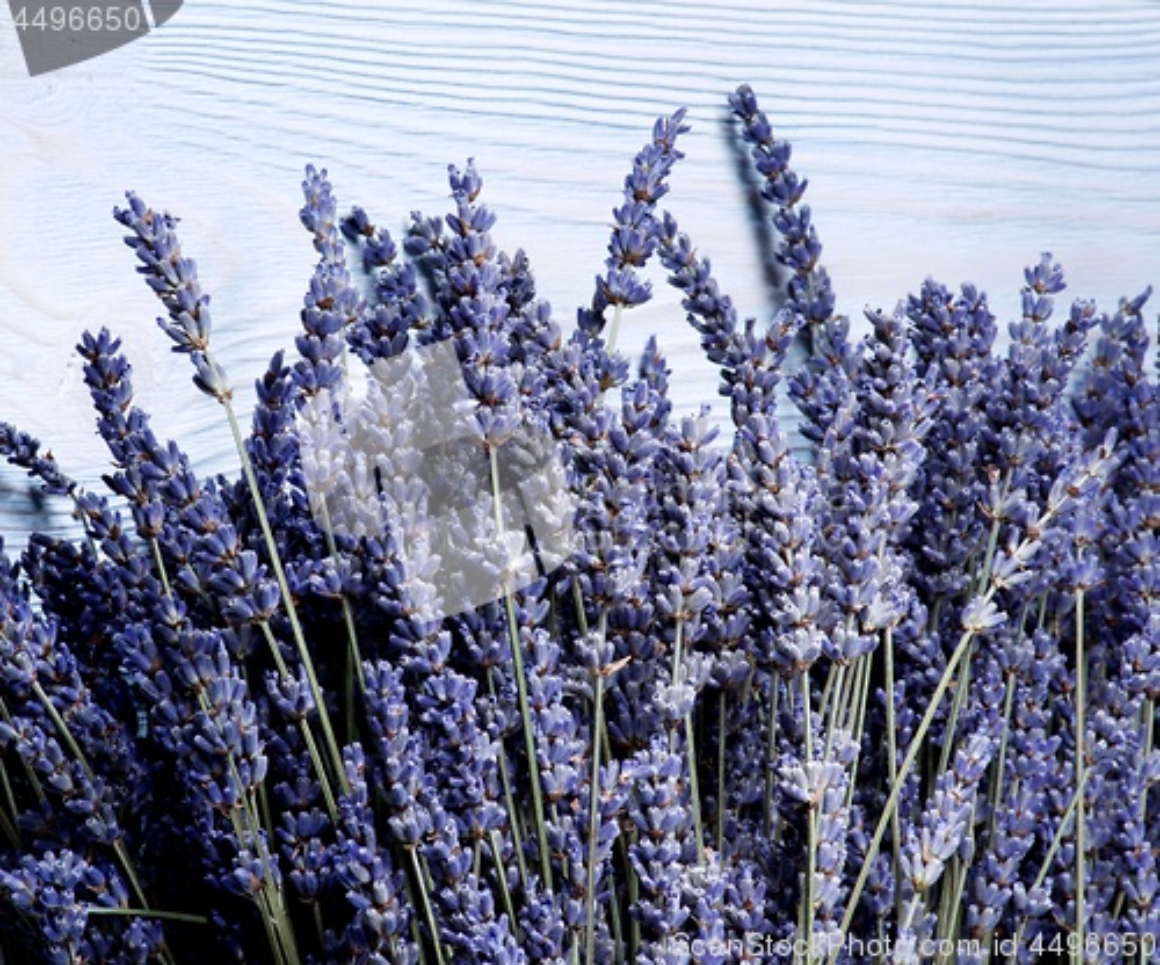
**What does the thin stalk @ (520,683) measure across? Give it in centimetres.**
roughly 0.2cm

